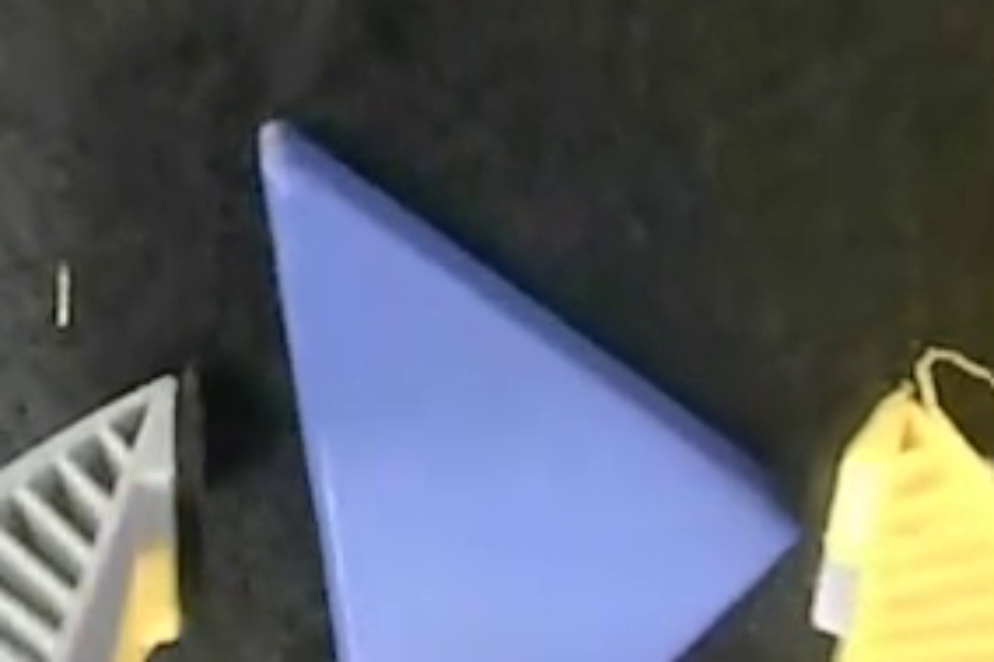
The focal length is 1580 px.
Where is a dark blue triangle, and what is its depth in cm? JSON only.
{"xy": [477, 509], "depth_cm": 12.2}
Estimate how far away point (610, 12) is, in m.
0.115
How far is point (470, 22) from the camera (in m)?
0.116
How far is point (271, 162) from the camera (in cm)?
11.8
